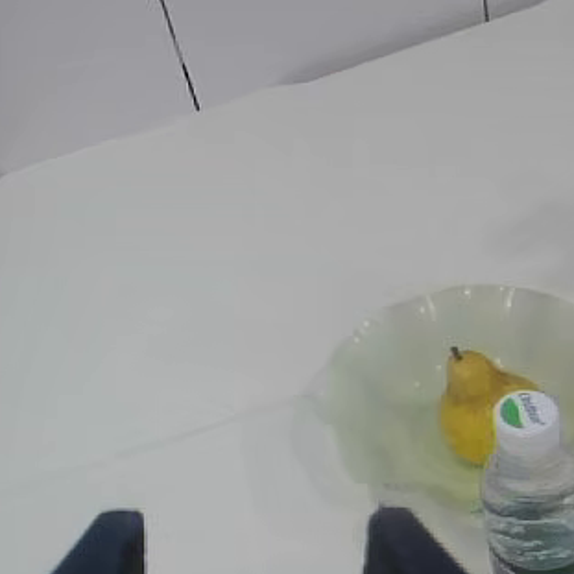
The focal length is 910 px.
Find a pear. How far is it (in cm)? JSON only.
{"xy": [475, 388], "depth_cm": 61.8}
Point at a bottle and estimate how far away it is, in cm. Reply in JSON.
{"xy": [539, 517], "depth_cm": 47.7}
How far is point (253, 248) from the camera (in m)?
0.957
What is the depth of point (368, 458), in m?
0.652
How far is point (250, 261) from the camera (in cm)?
93.8
